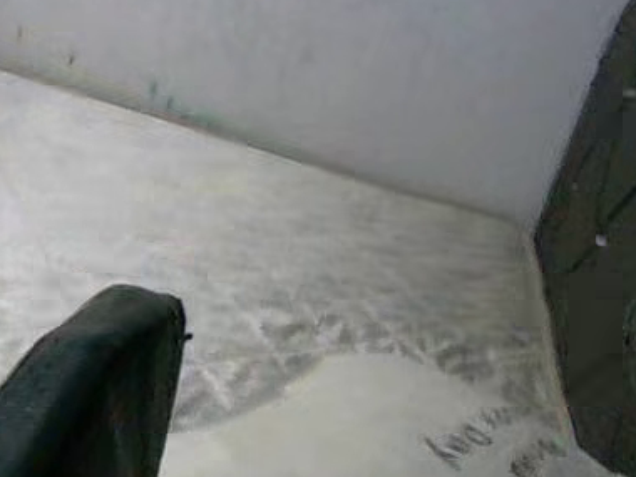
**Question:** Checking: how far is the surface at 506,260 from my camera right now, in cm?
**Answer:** Somewhere near 112.7 cm.

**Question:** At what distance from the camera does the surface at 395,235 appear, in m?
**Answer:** Approximately 1.124 m.

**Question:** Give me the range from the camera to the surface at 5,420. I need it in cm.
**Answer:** Approximately 6.2 cm.

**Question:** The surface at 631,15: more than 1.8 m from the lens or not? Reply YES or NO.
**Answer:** NO

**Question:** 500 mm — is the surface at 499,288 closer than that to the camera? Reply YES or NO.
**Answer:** NO

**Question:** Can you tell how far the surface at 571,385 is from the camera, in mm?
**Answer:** About 771 mm.

